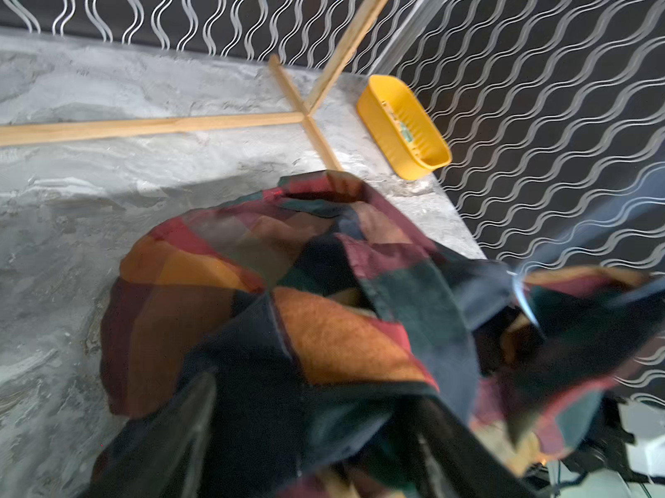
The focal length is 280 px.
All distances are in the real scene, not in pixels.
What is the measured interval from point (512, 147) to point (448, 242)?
0.805 feet

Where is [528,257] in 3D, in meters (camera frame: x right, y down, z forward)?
(0.447, 0.016, 0.681)

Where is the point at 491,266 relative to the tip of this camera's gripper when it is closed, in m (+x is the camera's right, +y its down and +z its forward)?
(0.104, -0.037, 0.082)

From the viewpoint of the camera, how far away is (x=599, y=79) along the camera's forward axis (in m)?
0.53

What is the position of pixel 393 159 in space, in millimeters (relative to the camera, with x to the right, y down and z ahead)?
(132, -187, 619)

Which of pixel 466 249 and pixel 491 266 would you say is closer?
pixel 491 266

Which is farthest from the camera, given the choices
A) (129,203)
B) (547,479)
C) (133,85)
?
(547,479)

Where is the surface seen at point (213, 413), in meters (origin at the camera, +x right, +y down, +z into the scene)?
(-0.037, 0.047, 0.085)

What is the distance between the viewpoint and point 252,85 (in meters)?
0.48

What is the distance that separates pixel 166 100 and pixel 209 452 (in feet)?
1.44

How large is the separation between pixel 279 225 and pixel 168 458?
164 mm

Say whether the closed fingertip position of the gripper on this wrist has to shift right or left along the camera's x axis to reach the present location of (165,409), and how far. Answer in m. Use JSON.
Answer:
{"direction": "left", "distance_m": 0.037}

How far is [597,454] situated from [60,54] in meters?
0.85

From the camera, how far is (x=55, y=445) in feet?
0.67

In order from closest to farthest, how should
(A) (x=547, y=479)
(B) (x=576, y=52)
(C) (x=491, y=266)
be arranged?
1. (C) (x=491, y=266)
2. (A) (x=547, y=479)
3. (B) (x=576, y=52)

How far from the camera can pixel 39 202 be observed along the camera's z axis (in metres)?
0.25

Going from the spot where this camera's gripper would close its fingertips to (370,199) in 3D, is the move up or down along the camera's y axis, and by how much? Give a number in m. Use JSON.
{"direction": "up", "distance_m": 0.091}

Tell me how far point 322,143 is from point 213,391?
47.6 centimetres

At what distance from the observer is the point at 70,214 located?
0.855 feet

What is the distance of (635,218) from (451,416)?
2.300 feet

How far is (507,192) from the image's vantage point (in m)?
0.68

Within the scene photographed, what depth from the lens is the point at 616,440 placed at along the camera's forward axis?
0.41 m

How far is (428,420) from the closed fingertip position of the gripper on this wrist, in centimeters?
3.8

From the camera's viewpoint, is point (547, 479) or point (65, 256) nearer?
point (65, 256)

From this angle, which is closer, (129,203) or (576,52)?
(129,203)

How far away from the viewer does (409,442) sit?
83 mm

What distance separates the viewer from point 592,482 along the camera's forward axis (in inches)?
15.66
